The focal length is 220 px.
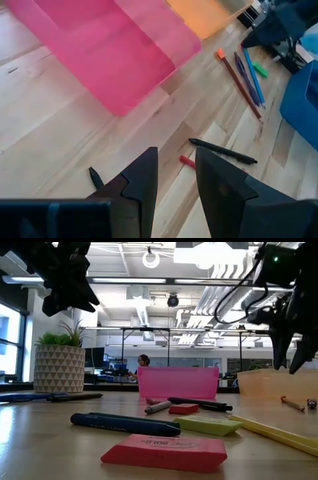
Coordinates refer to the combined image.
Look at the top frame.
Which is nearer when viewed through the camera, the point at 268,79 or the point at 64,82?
the point at 64,82

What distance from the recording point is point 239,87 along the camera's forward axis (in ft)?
1.50

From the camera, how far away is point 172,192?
295 millimetres

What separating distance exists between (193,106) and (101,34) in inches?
7.62

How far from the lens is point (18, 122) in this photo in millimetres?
247

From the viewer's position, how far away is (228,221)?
68 millimetres

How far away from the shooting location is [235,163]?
367 mm

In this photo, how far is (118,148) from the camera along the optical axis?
288 mm

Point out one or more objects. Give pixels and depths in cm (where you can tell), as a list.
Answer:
- slim black pen (222, 152)
- pink rectangular plastic bin (106, 45): 34.4 cm

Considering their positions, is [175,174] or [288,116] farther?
[288,116]

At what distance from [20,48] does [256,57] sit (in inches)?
19.96

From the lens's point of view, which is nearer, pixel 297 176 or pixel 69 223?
pixel 69 223

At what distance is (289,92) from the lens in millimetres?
504

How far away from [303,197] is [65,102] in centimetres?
45.7

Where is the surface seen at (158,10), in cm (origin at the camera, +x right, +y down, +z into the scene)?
(-0.2, -18.6, 36.6)

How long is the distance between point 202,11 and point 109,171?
0.40 m

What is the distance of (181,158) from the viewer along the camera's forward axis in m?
0.32

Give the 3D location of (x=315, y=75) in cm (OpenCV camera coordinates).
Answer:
(40.5, -11.3, 55.0)
